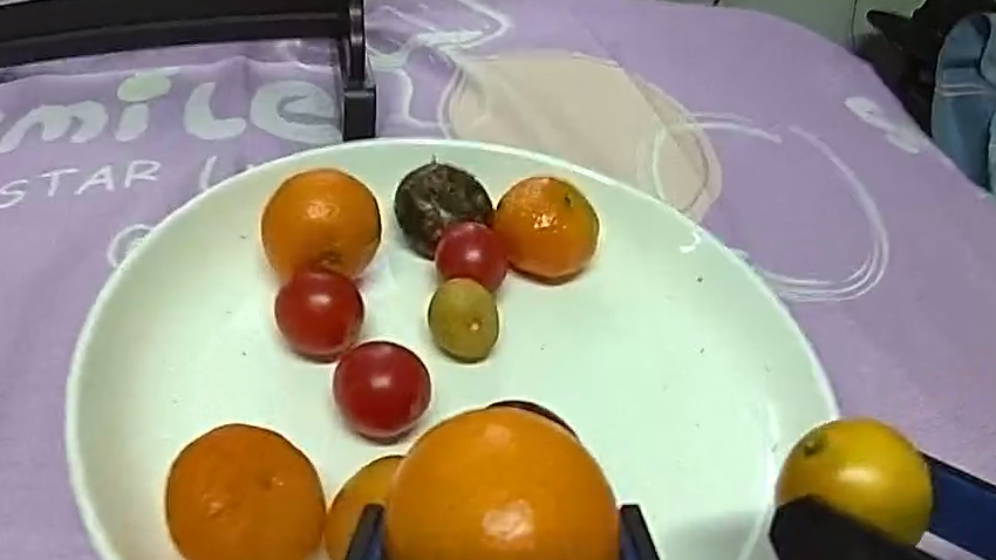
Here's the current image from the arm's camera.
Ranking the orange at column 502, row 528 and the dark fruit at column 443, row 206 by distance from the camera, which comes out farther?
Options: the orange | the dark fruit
the dark fruit
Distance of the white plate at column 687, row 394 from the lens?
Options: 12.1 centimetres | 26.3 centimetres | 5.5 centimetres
26.3 centimetres
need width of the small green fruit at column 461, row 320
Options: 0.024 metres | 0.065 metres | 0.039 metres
0.024 metres
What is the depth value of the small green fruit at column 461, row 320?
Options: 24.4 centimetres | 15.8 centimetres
24.4 centimetres
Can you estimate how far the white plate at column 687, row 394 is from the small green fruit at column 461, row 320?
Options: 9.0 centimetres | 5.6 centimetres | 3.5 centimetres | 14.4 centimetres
9.0 centimetres
